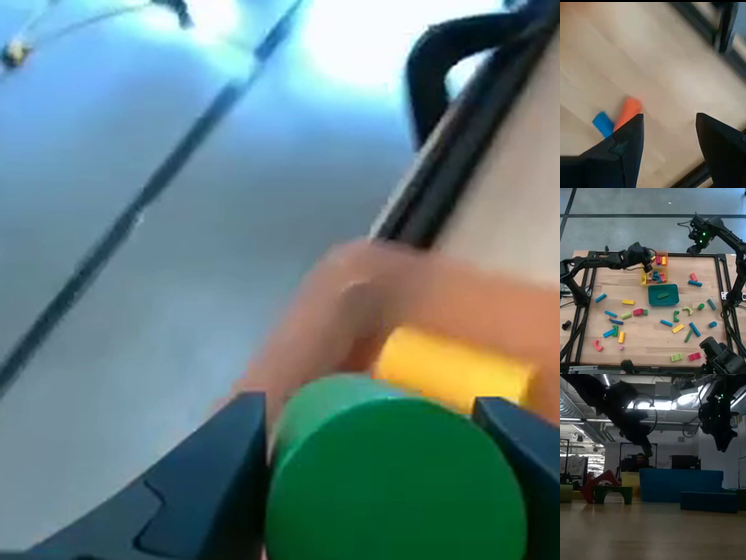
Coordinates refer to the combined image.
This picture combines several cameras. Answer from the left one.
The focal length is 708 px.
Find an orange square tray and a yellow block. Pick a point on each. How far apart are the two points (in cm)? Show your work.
Orange square tray: at (543, 334), depth ≈ 25.9 cm
Yellow block: at (454, 371), depth ≈ 27.6 cm
Offset across the image ≈ 3.3 cm
Depth offset = 27.6 − 25.9 = 1.7 cm
Straight-line distance = √(offset across the image² + depth offset²) = √(3.3² + 1.7²) = 3.7 cm
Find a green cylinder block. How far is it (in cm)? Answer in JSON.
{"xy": [392, 519], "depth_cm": 7.7}
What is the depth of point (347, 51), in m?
2.00
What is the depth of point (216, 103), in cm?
203.8
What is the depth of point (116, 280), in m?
1.72
